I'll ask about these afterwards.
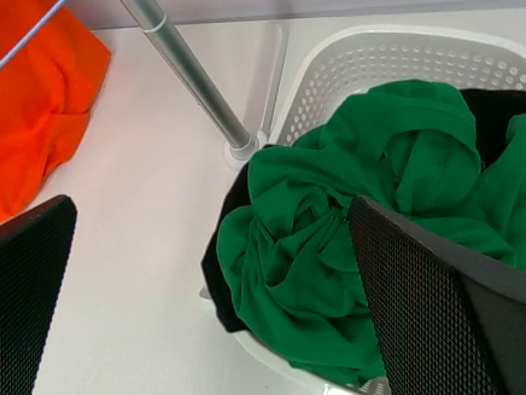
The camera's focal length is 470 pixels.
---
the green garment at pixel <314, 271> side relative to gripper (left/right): Right.
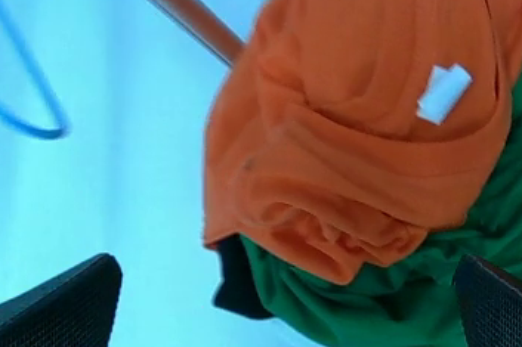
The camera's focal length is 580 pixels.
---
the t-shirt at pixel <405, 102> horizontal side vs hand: Right.
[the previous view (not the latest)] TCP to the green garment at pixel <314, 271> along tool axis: 2.6 in.
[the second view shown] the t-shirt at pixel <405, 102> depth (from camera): 11.1 in.
